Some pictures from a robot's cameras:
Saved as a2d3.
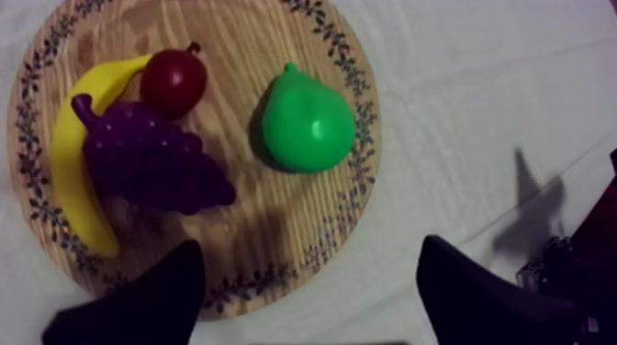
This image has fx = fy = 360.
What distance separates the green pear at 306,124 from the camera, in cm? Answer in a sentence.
From the look of it, the green pear at 306,124 is 24.1 cm from the camera.
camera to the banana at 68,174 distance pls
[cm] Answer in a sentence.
In this image, the depth of the banana at 68,174 is roughly 20.6 cm.
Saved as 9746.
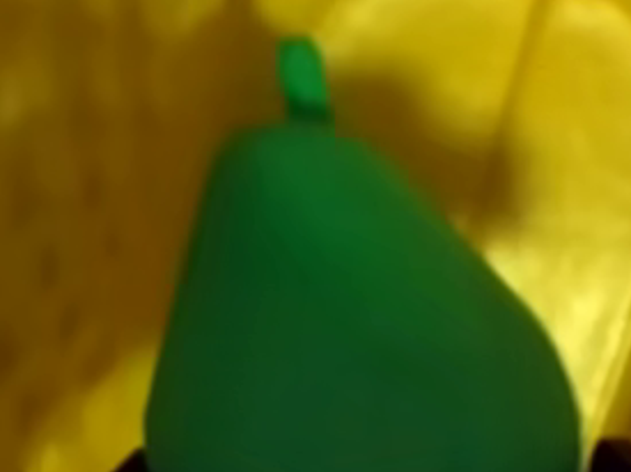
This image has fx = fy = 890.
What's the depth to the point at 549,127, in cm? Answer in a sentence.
The z-distance from the camera to the point at 549,127 is 20.0 cm.
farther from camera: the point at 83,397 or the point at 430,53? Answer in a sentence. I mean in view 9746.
For the point at 83,397 versus the point at 430,53, the deeper object is the point at 430,53.
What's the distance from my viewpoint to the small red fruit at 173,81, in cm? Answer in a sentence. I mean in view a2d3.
The small red fruit at 173,81 has a depth from the camera of 22.7 cm.
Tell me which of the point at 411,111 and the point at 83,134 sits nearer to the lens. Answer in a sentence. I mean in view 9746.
In the depth comparison of the point at 411,111 and the point at 83,134, the closer one is the point at 83,134.
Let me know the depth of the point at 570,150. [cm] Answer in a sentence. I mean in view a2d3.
From where the picture was taken, the point at 570,150 is about 45.0 cm away.
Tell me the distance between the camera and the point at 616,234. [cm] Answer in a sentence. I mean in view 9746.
The distance between the lens and the point at 616,234 is 20.5 cm.
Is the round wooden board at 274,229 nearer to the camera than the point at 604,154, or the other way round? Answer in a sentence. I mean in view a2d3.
Of the point at 604,154 and the round wooden board at 274,229, the camera is closer to the round wooden board at 274,229.
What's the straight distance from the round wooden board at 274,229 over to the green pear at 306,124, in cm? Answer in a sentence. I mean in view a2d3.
The estimated distance from the green pear at 306,124 to the round wooden board at 274,229 is 9.8 cm.
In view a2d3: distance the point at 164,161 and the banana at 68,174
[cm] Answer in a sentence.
The distance of the point at 164,161 from the banana at 68,174 is about 7.4 cm.
